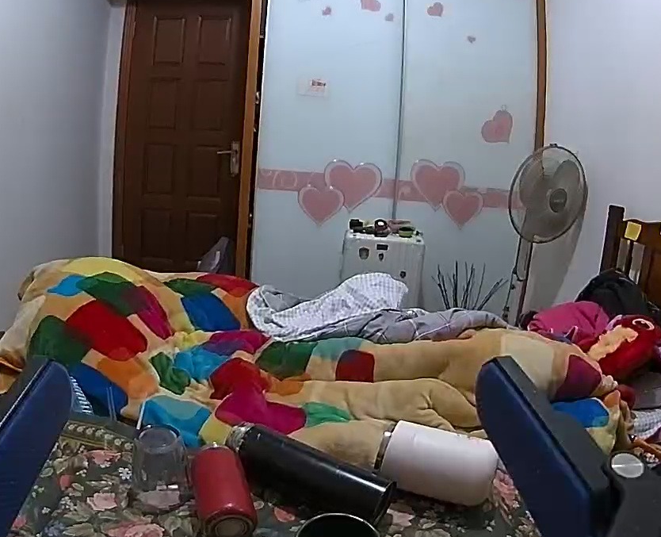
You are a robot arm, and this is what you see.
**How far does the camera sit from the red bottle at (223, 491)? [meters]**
0.460 meters.

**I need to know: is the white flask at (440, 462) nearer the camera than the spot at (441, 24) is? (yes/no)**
Yes.

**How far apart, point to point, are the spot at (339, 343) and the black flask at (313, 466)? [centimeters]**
57.9 centimeters.

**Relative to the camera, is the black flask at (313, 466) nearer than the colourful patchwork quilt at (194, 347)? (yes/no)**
Yes.

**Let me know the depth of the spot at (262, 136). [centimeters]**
231.8 centimeters.

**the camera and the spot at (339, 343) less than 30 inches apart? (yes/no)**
No.

